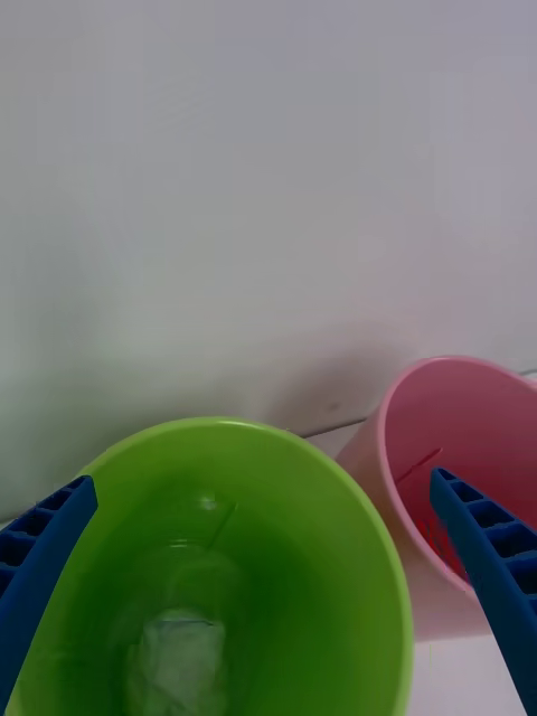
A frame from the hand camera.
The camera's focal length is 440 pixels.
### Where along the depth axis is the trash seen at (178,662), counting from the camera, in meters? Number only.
0.305

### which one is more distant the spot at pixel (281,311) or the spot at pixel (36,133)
spot at pixel (281,311)

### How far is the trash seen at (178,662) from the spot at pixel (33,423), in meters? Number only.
0.194

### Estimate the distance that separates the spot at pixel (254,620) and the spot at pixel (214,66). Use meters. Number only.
0.339

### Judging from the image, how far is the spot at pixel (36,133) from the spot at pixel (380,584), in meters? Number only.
0.244

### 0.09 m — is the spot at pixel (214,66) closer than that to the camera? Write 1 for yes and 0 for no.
0

